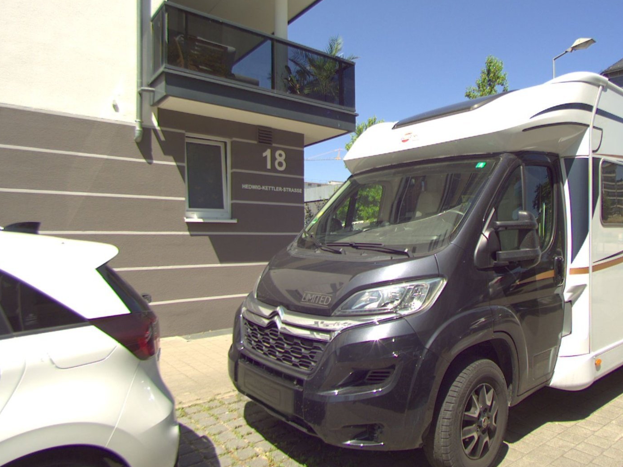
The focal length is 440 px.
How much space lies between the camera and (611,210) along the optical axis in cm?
365

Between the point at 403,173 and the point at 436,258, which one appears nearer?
the point at 436,258

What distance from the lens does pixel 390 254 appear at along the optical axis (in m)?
2.82

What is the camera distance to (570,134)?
328 cm

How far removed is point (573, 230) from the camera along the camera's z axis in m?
3.32

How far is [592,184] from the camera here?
10.8 feet

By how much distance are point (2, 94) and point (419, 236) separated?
5640 mm

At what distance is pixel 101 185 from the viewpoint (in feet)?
21.0

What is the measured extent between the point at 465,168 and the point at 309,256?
1.34 metres

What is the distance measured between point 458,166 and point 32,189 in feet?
17.5

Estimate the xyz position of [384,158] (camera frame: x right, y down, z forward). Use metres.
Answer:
(0.67, -0.65, 3.95)

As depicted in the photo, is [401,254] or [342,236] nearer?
[401,254]

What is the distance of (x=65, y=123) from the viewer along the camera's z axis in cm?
617

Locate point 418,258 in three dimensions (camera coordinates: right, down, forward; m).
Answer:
(0.64, 0.14, 2.59)

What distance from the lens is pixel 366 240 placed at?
3.24m

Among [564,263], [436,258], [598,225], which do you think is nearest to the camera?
[436,258]

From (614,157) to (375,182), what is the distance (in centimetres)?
214

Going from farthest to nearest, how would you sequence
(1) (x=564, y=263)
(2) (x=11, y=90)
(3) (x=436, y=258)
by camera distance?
1. (2) (x=11, y=90)
2. (1) (x=564, y=263)
3. (3) (x=436, y=258)

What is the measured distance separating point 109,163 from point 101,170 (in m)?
0.14

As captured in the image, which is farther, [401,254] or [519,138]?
[519,138]

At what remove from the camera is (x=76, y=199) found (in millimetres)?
6232

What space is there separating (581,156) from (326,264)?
220cm

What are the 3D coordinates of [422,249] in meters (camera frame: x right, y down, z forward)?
(0.73, 0.10, 2.85)
